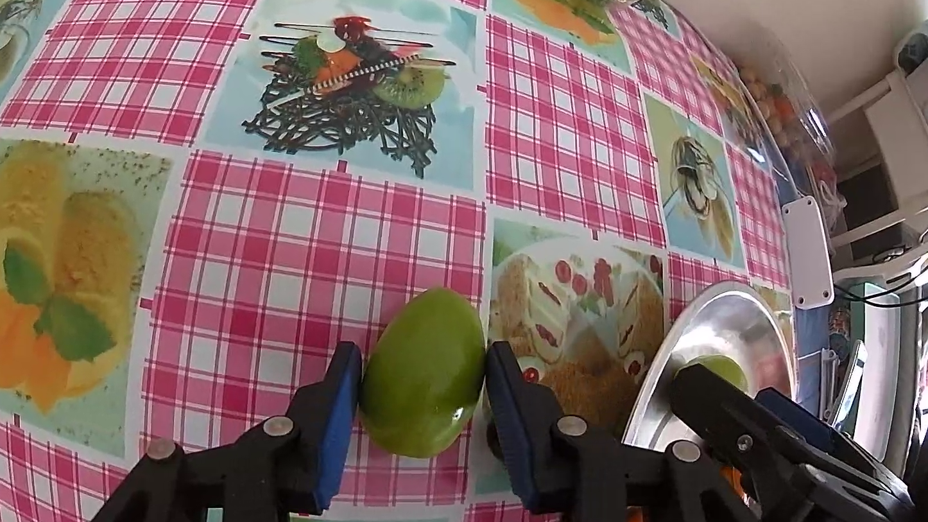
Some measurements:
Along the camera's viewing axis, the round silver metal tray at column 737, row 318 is 188 millimeters out.
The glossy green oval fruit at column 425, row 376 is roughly 36 millimeters across.
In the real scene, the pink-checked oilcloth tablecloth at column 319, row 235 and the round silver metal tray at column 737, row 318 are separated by 247 millimeters, point to point.
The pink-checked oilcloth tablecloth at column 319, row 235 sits 142 millimeters from the camera.
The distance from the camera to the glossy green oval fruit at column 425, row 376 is 107 millimeters.
